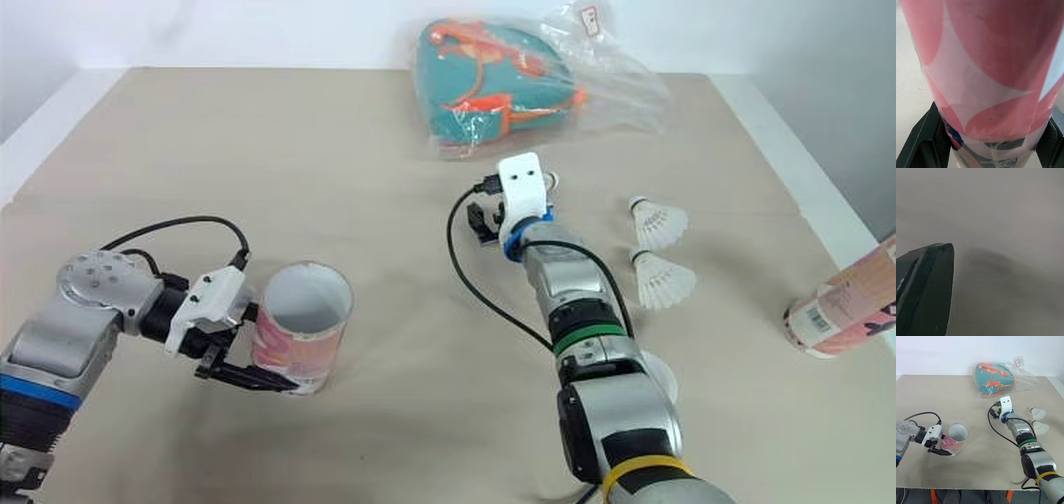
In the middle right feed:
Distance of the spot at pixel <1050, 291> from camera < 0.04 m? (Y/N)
N
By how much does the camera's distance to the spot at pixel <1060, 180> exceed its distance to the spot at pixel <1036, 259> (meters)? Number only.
0.025
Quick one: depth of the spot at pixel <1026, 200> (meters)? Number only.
0.129
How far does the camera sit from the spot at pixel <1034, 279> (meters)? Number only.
0.105
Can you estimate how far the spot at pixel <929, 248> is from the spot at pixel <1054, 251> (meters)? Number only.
0.056
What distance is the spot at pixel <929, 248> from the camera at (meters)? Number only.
0.082
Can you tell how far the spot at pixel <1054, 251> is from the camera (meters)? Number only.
0.113
